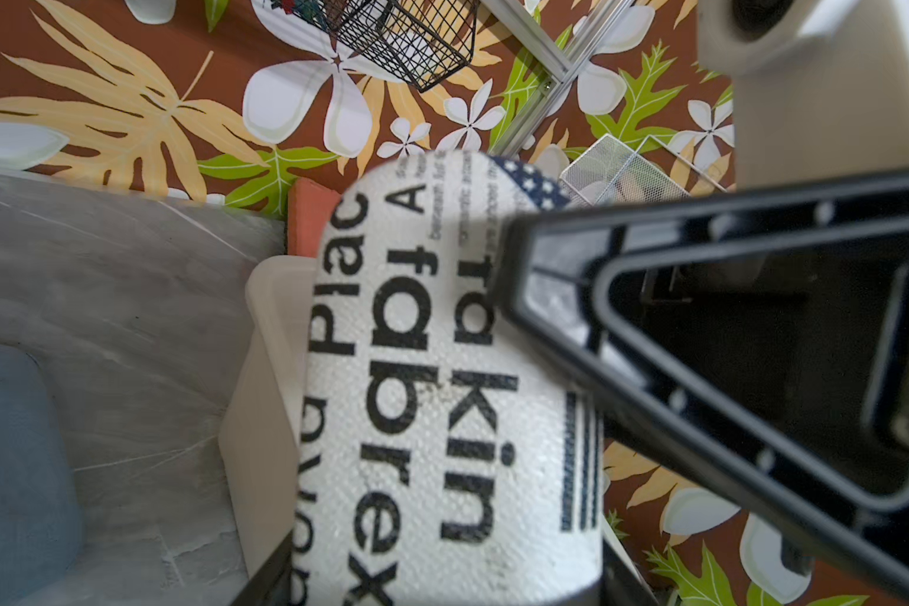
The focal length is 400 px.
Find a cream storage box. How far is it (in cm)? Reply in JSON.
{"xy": [269, 356], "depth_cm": 22.6}
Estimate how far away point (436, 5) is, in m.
0.501
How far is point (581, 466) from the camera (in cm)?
7.2
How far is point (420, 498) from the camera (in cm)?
7.0
